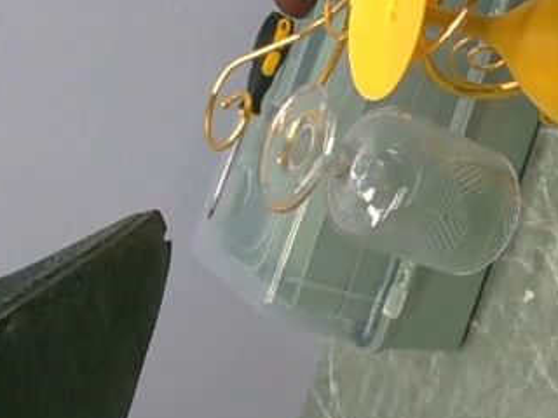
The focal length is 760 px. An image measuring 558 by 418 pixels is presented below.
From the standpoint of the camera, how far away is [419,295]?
63.3 centimetres

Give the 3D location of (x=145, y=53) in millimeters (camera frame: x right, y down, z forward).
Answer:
(-125, -151, 746)

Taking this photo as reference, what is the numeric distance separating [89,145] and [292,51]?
0.724ft

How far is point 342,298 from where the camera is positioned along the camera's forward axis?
0.62m

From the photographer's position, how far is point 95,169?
75.9 centimetres

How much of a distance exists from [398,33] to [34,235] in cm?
55.1

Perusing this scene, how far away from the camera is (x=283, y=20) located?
0.68 meters

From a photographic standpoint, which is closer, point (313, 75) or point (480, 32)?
point (480, 32)

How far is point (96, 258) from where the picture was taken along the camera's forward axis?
0.12 m

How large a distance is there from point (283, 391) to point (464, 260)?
1.874ft

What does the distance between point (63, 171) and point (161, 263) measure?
619mm

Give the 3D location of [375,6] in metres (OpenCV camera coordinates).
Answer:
(0.040, -0.083, 0.300)

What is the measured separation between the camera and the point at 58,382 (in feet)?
0.37

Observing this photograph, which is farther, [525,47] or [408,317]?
[408,317]

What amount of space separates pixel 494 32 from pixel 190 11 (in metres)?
0.49

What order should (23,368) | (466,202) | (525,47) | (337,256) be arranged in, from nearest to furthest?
(23,368), (525,47), (466,202), (337,256)

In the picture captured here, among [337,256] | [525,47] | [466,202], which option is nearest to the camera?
[525,47]

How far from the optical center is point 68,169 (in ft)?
2.46

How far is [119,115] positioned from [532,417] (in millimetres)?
466

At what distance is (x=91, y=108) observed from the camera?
2.435ft

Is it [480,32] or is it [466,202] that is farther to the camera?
[466,202]

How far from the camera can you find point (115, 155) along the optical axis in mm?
761

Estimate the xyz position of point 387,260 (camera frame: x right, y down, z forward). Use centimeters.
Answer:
(9.2, 4.2, 62.7)
